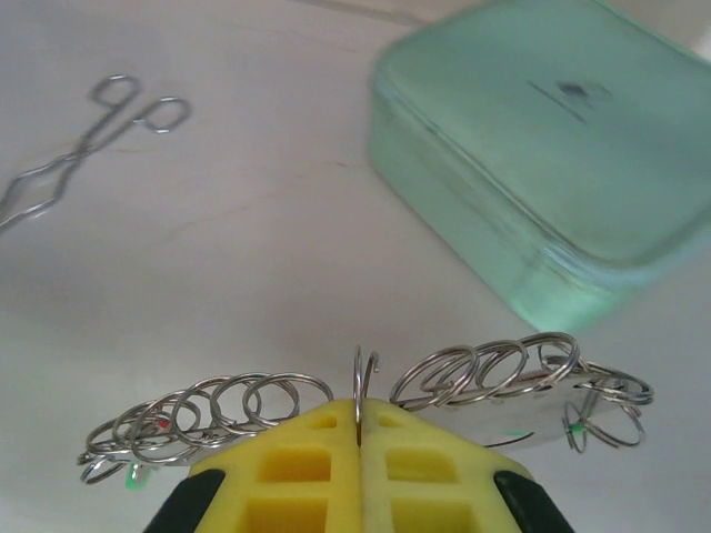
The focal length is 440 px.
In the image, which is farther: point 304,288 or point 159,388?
point 304,288

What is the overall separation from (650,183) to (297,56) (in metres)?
0.368

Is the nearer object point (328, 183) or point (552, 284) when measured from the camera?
point (552, 284)

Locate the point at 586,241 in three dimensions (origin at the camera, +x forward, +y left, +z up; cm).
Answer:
(25.6, -13.7, 1.5)

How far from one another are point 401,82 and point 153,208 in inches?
9.04

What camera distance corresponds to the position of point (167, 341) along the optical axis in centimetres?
31.4

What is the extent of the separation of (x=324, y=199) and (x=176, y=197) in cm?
13.0

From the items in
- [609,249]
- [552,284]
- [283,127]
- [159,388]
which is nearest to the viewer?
[609,249]

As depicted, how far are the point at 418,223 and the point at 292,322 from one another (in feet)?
0.439

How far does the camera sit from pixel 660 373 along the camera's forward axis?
0.306 meters

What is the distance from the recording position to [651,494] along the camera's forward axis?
0.882ft

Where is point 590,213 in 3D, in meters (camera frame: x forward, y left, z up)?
(0.265, -0.145, 0.032)

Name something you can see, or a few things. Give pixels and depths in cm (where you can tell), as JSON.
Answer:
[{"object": "keyring", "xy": [359, 383]}, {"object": "mint case", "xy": [533, 144], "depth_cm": 29.2}]

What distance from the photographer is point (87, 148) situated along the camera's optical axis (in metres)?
0.404

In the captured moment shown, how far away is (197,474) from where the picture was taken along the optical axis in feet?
0.206

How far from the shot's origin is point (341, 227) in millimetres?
365

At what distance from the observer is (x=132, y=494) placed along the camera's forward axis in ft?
0.871

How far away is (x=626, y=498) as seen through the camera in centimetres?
26.8
